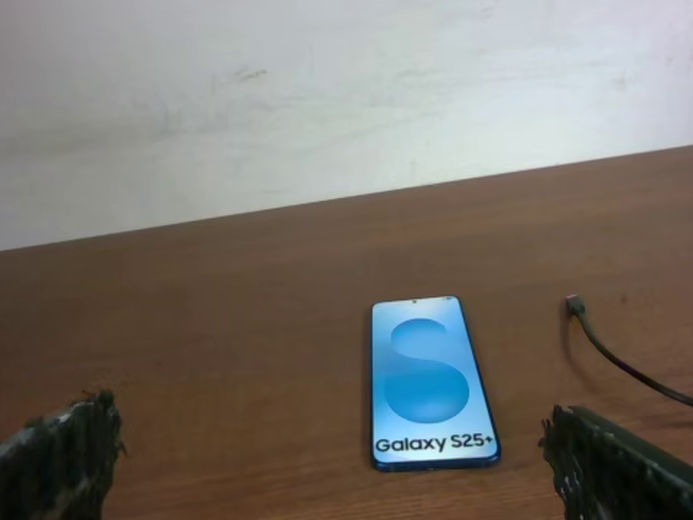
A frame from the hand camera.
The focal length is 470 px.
the pale wall at <311, 100> compared to point <365, 422>, nearer:
point <365, 422>
depth reading for point <146, 458> (millimeters):
300
nearer the camera, point <454, 480> or point <583, 129>:
point <454, 480>
